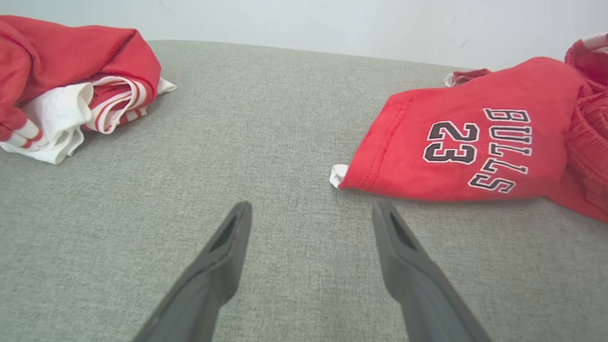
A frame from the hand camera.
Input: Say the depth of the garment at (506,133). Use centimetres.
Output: That's 19.5 centimetres.
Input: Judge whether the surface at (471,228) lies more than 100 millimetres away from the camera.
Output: Yep
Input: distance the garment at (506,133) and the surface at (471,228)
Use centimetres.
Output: They're about 6.7 centimetres apart.
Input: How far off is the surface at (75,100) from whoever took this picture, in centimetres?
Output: About 21.7 centimetres from the camera.
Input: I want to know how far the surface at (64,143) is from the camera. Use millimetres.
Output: It's about 220 millimetres away.
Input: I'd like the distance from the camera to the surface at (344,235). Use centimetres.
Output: Approximately 18.1 centimetres.
